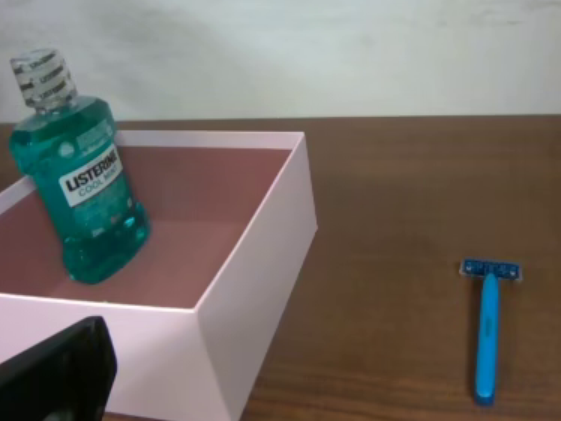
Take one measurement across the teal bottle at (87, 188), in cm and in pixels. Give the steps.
Actual size ≈ 17.5 cm
Edge pixels: (24, 55), (124, 264)
Size in pixels = √((124 − 24)² + (264 − 55)²) = 232 px
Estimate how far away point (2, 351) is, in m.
0.263
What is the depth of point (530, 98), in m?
0.590
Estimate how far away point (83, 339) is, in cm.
8.7
